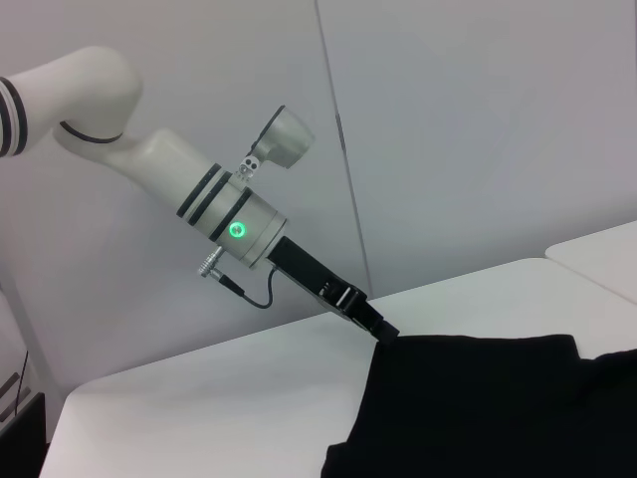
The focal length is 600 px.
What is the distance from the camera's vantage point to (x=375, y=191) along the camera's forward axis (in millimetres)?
776

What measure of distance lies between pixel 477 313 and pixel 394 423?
0.672 ft

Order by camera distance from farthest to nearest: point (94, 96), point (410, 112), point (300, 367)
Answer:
point (410, 112)
point (300, 367)
point (94, 96)

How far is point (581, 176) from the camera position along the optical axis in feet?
2.662

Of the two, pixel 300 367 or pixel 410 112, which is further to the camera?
pixel 410 112

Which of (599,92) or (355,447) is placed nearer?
(355,447)

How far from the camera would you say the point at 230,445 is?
1.737 ft

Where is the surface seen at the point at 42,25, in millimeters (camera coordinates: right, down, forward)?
(-296, -226, 639)

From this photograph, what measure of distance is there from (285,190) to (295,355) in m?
0.212

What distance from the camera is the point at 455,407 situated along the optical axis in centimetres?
51.0

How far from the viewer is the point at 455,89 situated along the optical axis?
74.5 centimetres

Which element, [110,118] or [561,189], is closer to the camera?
[110,118]

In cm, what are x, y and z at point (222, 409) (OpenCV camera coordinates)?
(-9.9, 16.4, 58.7)

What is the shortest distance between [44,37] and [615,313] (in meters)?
0.654

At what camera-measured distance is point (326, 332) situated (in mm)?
696

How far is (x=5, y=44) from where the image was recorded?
0.640 meters

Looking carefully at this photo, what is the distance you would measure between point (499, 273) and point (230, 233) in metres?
0.395

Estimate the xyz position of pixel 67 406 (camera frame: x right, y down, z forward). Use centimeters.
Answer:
(-27.7, 17.9, 65.7)

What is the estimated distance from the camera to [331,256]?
0.798 metres

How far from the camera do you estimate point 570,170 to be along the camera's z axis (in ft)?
2.645

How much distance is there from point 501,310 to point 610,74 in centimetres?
34.8

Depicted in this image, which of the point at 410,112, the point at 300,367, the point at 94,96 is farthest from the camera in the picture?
the point at 410,112

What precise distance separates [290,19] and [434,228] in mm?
322
